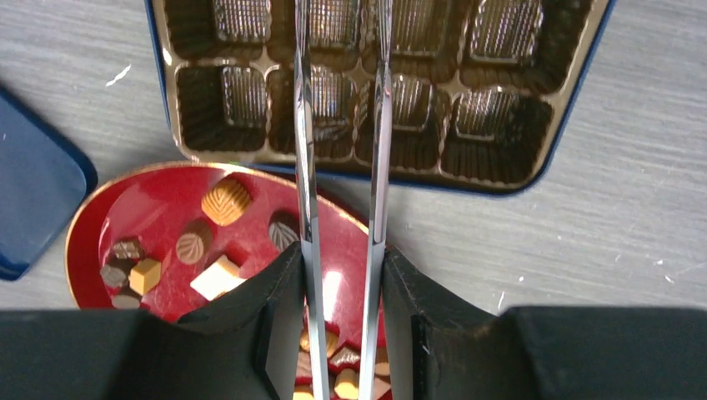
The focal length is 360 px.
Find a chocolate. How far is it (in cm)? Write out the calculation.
Pixel: (195, 241)
Edges: (182, 234), (208, 250)
Size in pixels = sqrt((208 - 182)^2 + (250 - 234)^2) = 31 px
Physical size ≈ 2.2 cm
Distance = focal length * physical size / size in pixels = 360 * 2.2 / 31 = 25.5 cm
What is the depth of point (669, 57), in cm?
18.3
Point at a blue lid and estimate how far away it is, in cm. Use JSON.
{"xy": [47, 172], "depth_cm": 27.5}
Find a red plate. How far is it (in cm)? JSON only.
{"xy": [143, 206], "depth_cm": 27.7}
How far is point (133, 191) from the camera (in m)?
0.268
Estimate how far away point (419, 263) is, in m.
0.271
